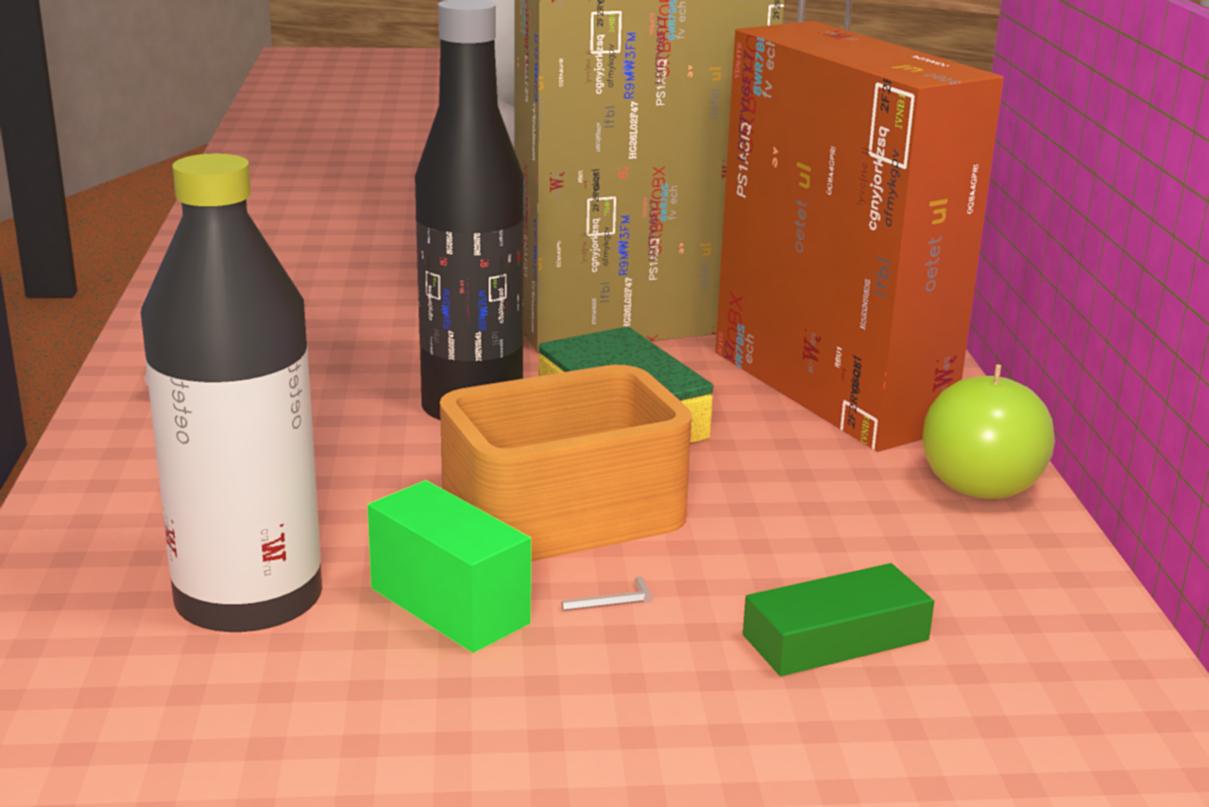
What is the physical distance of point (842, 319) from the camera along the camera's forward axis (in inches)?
33.40

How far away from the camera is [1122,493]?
4.845 feet

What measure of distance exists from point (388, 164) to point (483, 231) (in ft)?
1.77

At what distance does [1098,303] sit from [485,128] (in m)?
0.92

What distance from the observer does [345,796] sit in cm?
57.4

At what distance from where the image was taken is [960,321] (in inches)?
33.09

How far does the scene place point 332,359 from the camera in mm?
944

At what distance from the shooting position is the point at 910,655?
668 millimetres

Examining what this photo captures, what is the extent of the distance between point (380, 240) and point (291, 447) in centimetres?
52.0

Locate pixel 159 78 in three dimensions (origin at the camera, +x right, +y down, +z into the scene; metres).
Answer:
(-1.129, -0.823, 3.837)

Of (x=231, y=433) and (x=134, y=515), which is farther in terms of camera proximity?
(x=134, y=515)

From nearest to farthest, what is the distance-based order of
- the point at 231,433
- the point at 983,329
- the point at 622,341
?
the point at 231,433, the point at 622,341, the point at 983,329

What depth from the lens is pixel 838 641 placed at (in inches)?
25.78

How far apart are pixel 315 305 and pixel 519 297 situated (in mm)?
226

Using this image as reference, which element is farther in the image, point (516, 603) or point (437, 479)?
point (437, 479)

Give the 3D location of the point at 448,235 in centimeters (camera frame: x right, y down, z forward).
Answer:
(-8.5, -9.1, 81.8)

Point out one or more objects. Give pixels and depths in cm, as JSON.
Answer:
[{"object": "bottle", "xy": [231, 411], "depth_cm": 62.6}]

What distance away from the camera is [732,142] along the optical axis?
90.5cm
